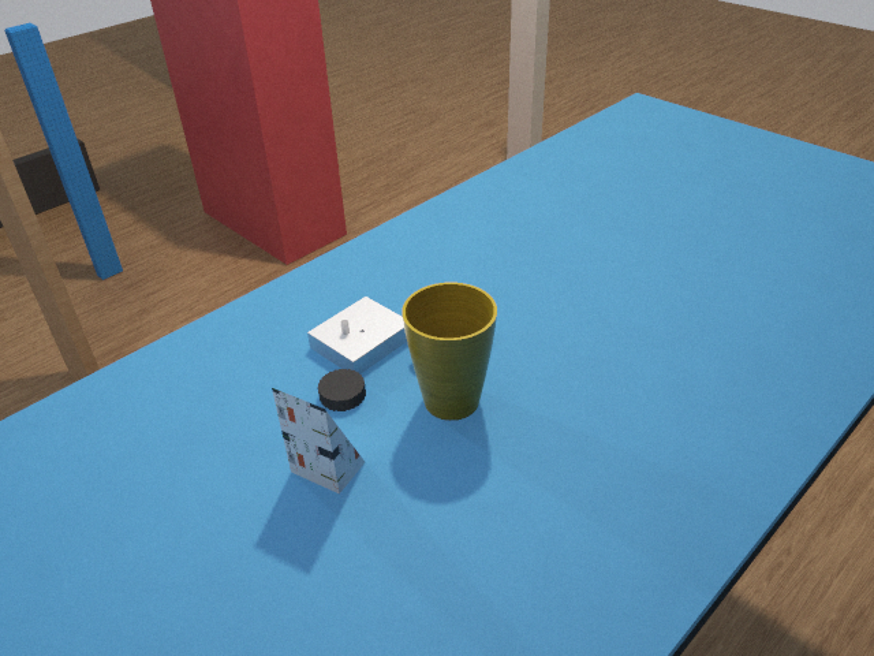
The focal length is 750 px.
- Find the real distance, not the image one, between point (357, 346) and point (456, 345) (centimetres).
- 16.9cm.
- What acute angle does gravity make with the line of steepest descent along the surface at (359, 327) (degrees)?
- 90°.
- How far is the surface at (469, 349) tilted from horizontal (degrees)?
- 85°.
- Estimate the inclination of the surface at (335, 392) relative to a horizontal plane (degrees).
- 2°.
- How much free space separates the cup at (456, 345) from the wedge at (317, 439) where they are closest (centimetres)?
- 8.3cm.
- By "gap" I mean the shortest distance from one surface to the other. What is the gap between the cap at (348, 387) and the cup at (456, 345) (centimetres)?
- 5.6cm.
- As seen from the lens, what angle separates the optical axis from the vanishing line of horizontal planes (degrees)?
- 39°.
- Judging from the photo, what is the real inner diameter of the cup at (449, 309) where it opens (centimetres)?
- 8.0cm.
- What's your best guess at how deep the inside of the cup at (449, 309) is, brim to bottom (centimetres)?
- 11.1cm.
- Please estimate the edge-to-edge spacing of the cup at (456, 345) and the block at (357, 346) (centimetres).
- 6.6cm.
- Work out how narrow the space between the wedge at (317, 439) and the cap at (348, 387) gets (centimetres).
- 4.2cm.
